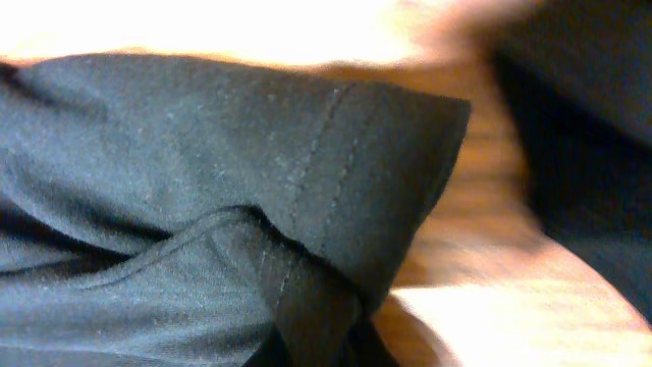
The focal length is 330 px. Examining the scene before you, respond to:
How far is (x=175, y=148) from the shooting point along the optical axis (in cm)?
9.5

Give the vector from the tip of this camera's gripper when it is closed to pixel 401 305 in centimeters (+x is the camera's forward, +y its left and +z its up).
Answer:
(0.5, -2.4, -0.3)

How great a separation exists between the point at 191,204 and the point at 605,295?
0.379 ft

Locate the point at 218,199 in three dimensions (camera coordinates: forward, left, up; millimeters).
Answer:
(98, 31, -5)

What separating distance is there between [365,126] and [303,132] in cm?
1.6

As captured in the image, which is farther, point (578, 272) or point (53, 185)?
point (53, 185)

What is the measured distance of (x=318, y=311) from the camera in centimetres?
7.5

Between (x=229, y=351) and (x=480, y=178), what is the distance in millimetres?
95

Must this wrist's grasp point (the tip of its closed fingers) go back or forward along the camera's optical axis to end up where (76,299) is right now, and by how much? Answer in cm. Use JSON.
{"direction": "forward", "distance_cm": 2.6}

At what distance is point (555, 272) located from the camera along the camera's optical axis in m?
0.08

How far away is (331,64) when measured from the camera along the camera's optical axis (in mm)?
88

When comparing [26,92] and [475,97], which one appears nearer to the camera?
[475,97]

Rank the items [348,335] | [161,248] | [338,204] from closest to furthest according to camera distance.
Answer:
[348,335], [338,204], [161,248]

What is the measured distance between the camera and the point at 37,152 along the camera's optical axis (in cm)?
10.8

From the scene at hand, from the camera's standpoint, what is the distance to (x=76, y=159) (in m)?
0.10

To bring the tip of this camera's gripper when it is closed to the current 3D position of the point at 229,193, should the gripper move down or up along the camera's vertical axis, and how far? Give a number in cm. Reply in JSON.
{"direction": "up", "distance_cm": 3.2}

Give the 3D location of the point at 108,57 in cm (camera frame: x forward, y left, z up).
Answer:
(9.8, 6.4, 3.7)

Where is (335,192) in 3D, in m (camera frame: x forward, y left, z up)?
(0.086, -0.003, -0.003)

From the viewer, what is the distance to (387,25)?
3.24 inches

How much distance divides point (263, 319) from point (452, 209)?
2.57 inches

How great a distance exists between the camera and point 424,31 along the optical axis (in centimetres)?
8.1

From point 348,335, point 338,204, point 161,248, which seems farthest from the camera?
point 161,248

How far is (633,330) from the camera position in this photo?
0.09 m

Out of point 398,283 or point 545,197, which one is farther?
point 398,283

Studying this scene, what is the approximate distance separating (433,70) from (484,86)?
0.042 ft

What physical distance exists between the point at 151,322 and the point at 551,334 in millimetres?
127

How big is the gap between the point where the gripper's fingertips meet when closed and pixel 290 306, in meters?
0.02
